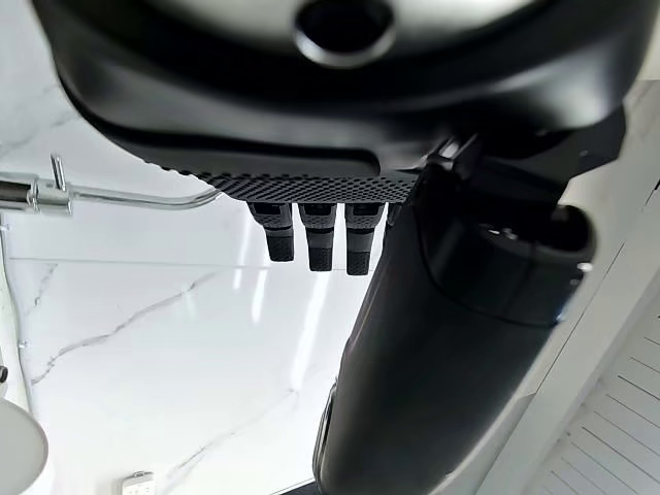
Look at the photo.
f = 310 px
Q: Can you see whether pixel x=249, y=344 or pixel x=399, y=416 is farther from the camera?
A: Pixel x=249, y=344.
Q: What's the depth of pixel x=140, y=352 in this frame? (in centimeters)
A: About 62.6 cm.
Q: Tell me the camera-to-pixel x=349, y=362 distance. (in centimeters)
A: About 8.8 cm.
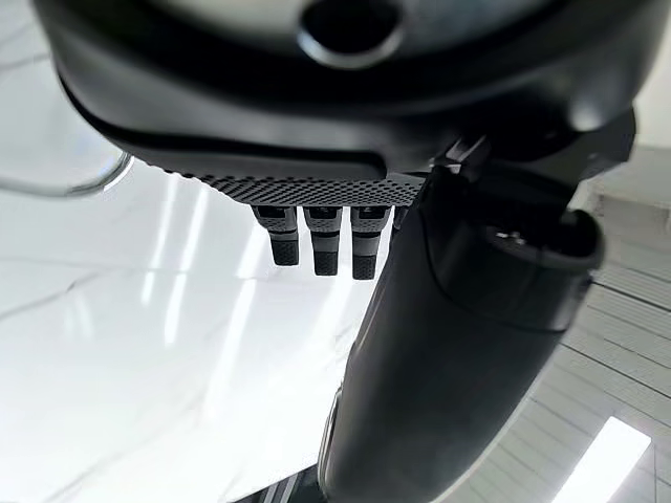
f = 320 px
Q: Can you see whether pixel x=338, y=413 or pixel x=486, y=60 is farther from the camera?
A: Pixel x=338, y=413.
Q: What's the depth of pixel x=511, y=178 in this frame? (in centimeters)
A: About 5.5 cm.
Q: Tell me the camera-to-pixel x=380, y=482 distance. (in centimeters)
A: About 7.9 cm.
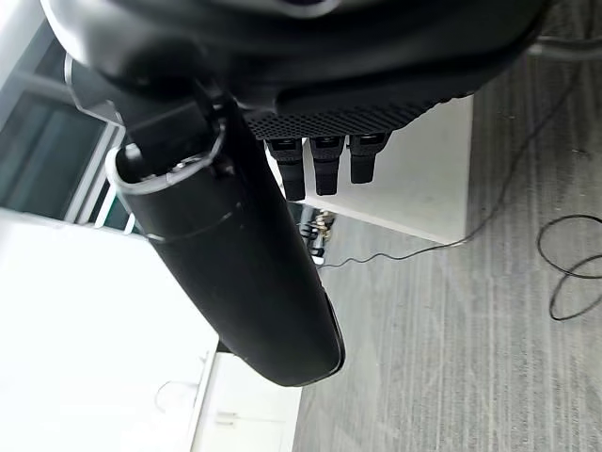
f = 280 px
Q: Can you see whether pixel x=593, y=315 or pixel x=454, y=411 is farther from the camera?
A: Pixel x=454, y=411.
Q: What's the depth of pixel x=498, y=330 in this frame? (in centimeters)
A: About 78.8 cm.
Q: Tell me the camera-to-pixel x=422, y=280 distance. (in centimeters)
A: About 112.5 cm.
